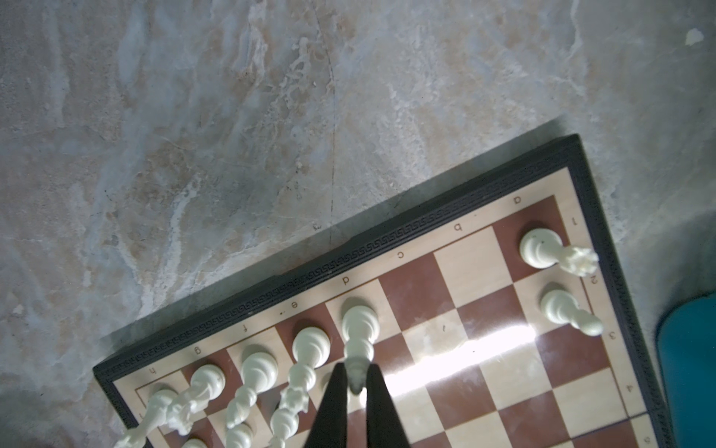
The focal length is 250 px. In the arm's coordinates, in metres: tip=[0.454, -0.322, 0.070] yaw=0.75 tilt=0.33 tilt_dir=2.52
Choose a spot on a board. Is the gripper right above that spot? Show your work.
Board: at (465, 271)
Spot straight below the gripper: (353, 351)
Error right in the picture ~ 0.056 m
Error up in the picture ~ 0.025 m
Picture right, in the arm's axes = (cos(yaw), sin(yaw)) = (cos(0.75), sin(0.75)) = (0.732, 0.682)
Picture up, in the arm's axes = (-sin(yaw), cos(yaw)) = (-0.682, 0.732)
Move = error right * picture right + error up * picture up = 0.056 * (0.732, 0.682) + 0.025 * (-0.682, 0.732) = (0.024, 0.056) m
Goal = tip + move = (0.454, -0.322) + (0.024, 0.056) = (0.478, -0.266) m
Length of the move = sqrt(0.024**2 + 0.056**2) = 0.061 m
Lined up (within 0.02 m)? 0.061 >= 0.02, so no
